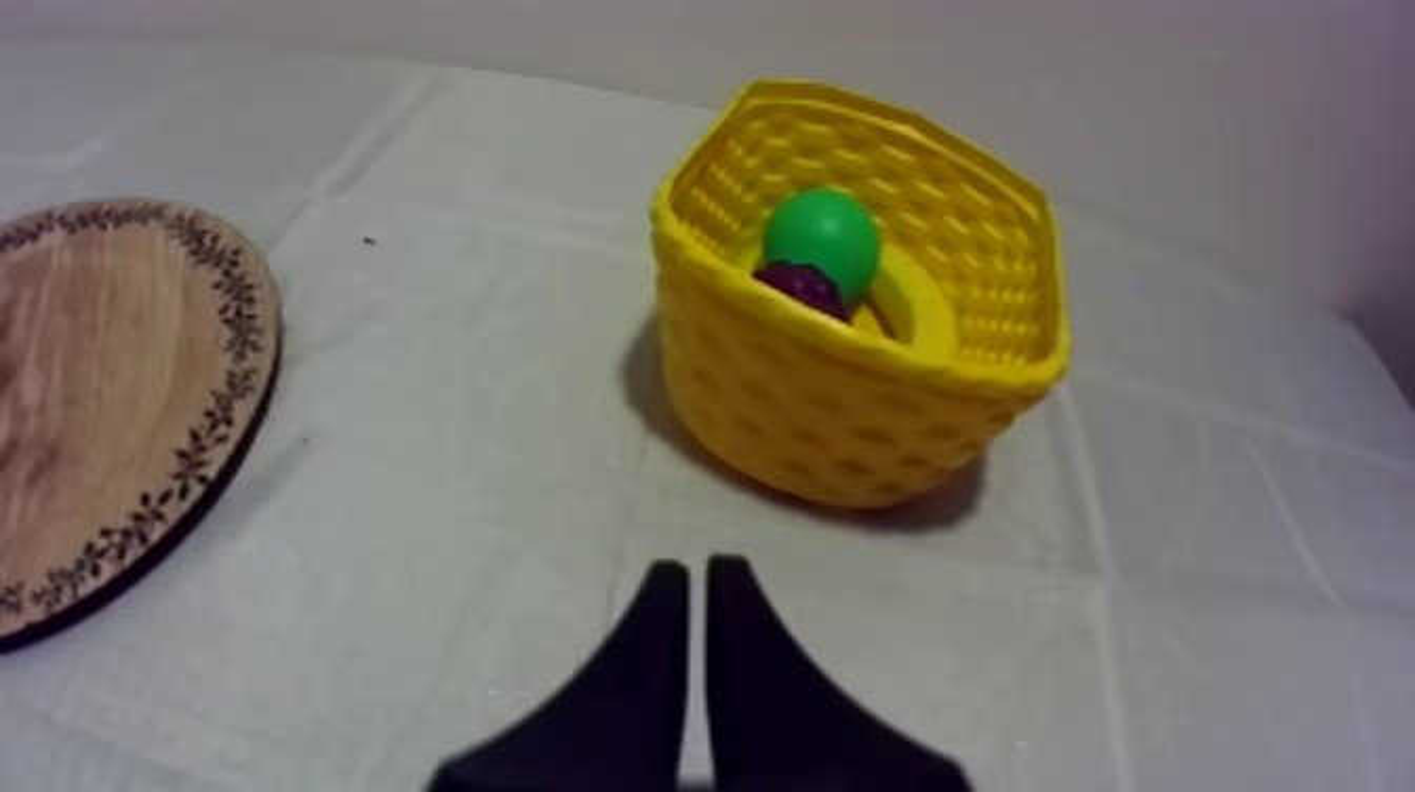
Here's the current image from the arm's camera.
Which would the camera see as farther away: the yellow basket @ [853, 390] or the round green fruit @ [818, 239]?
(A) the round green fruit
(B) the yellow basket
A
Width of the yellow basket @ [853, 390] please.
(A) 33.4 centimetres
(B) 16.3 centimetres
B
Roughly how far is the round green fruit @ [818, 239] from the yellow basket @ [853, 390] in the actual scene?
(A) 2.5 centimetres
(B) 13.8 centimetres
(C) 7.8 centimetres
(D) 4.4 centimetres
B
